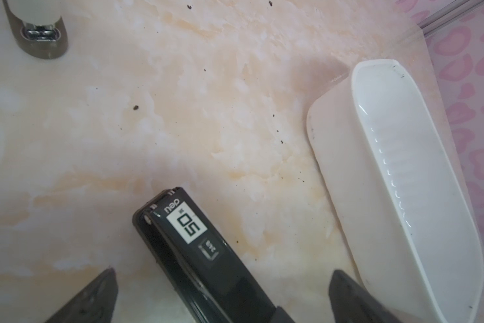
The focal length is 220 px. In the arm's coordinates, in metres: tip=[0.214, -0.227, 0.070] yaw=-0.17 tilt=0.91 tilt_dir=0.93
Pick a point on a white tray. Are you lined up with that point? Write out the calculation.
White tray: at (411, 186)
Going straight down, the gripper lands at: (193, 274)
Offset right in the image ≈ 0.307 m
Offset up in the image ≈ 0.071 m
Image right, in the arm's axes = (cos(yaw), sin(yaw)) = (cos(-0.17), sin(-0.17)) = (0.986, -0.169)
Image up, in the arm's axes = (-sin(yaw), cos(yaw)) = (0.169, 0.986)
Move = offset right × image right + offset up × image up = 0.307 × (0.986, -0.169) + 0.071 × (0.169, 0.986) = (0.315, 0.018) m
New position = tip + move = (0.214, -0.227) + (0.315, 0.018) = (0.529, -0.209) m
Distance to move = √(0.315² + 0.018²) = 0.316 m
Lined up (within 0.02 m)? 0.316 ≥ 0.02, so no
